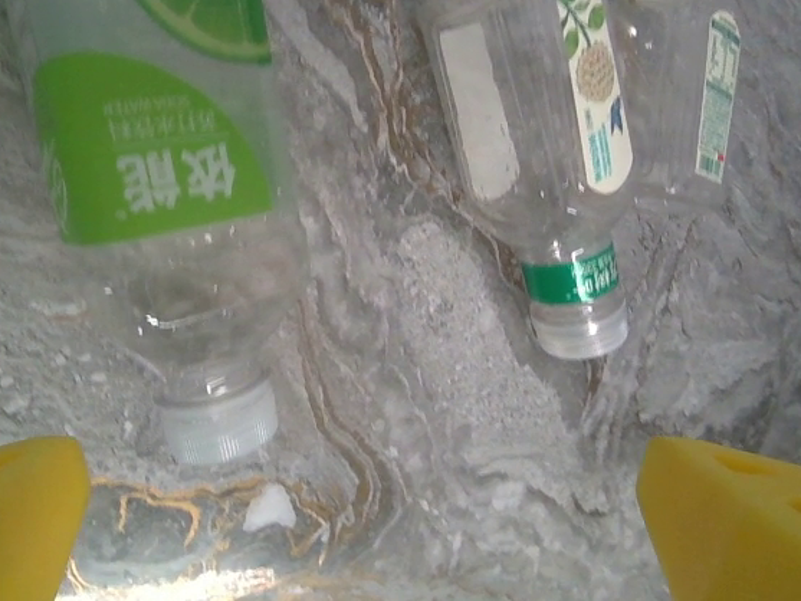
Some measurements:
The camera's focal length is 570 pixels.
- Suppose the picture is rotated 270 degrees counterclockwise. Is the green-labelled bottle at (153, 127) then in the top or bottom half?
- top
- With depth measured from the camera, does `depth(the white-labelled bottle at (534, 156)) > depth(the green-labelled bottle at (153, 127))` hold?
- yes
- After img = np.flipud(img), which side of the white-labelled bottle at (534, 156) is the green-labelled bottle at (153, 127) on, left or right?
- left
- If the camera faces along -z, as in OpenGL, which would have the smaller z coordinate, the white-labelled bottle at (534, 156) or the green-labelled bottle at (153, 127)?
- the white-labelled bottle
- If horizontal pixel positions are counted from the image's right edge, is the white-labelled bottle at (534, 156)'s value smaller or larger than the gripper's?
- smaller
